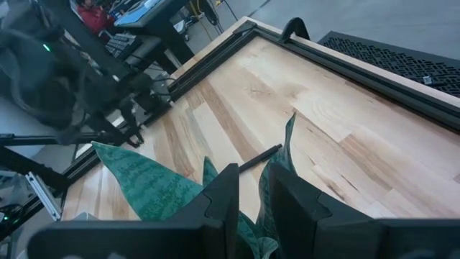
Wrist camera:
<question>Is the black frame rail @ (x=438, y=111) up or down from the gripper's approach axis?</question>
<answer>down</answer>
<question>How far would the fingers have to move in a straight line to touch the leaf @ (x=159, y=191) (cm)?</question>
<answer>~8.8 centimeters</answer>
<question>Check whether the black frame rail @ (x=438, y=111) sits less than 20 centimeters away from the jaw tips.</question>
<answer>no</answer>
